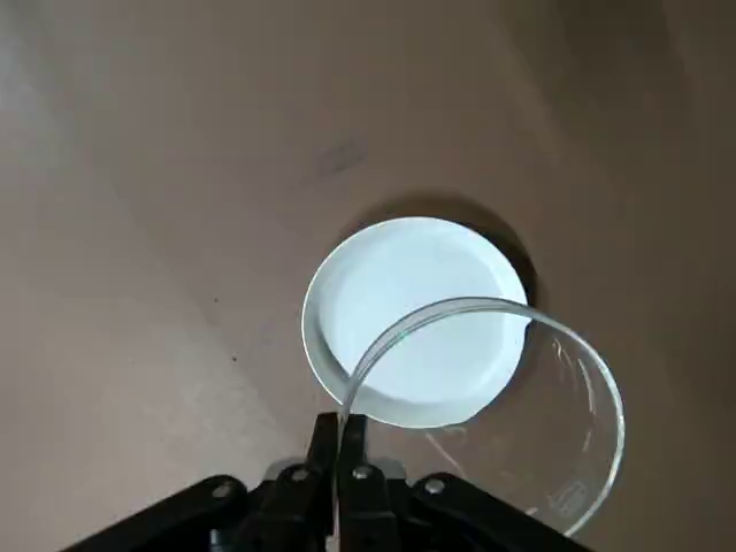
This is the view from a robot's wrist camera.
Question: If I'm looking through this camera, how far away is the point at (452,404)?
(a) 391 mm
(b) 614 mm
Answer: a

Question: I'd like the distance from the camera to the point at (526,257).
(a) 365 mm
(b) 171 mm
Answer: a

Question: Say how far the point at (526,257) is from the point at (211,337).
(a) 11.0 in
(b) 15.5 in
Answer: a

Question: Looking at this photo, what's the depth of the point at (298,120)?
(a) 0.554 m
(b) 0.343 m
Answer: b

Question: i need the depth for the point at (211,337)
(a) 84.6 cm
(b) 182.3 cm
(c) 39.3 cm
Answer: c

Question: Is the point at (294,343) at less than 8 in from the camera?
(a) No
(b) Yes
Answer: a

